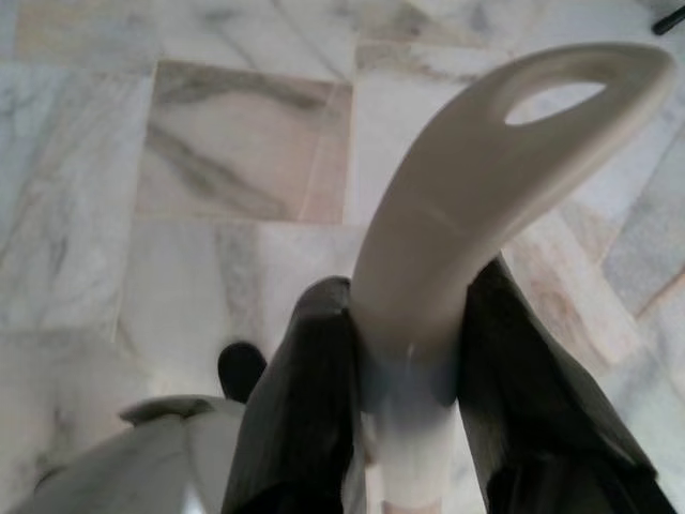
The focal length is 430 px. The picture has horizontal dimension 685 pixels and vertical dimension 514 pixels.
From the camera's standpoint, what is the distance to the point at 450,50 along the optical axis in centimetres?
78.6

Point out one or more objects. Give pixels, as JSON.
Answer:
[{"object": "cream curved handle", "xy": [470, 182]}]

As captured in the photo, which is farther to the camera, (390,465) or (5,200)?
(5,200)

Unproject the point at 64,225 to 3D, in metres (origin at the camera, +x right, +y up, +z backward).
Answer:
(-0.430, 0.043, -0.666)

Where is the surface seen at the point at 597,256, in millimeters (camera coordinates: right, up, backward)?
(447, -6, -754)

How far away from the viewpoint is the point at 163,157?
69.2 centimetres

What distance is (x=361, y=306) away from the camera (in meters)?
0.071

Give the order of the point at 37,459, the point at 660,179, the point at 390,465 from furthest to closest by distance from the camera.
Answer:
the point at 660,179, the point at 37,459, the point at 390,465

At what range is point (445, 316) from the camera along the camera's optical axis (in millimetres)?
69

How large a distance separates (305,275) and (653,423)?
63.3cm

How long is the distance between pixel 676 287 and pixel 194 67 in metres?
0.918

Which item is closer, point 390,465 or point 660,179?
point 390,465

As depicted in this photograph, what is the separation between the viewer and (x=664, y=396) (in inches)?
28.82

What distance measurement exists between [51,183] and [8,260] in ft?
0.435

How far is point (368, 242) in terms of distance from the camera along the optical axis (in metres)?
0.069

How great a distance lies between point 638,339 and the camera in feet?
2.432

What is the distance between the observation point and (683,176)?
792 millimetres

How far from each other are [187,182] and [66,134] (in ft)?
0.688
